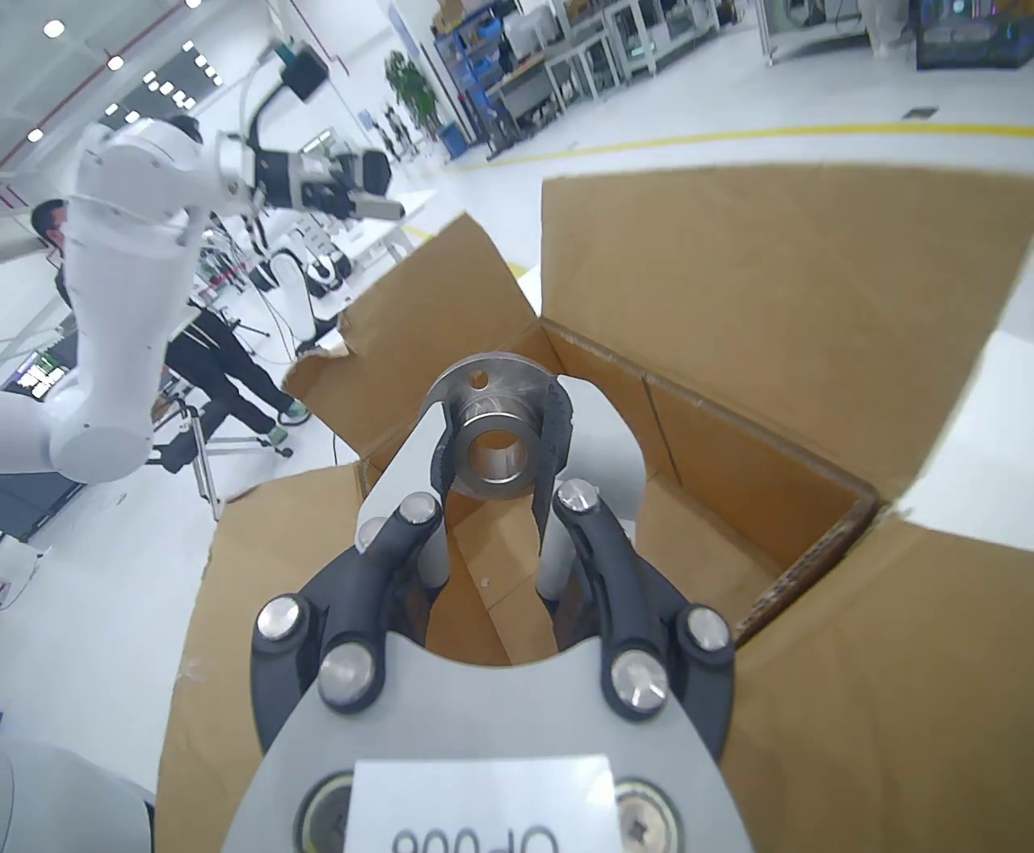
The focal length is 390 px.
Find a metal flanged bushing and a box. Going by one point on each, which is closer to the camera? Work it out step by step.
Metal flanged bushing: at (493, 395), depth ≈ 13.1 cm
Box: at (784, 333), depth ≈ 17.0 cm
Depths: 13.1 < 17.0
Closer to the camera: metal flanged bushing
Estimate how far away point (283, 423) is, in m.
2.468
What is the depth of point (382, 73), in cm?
561.5
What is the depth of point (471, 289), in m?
0.361
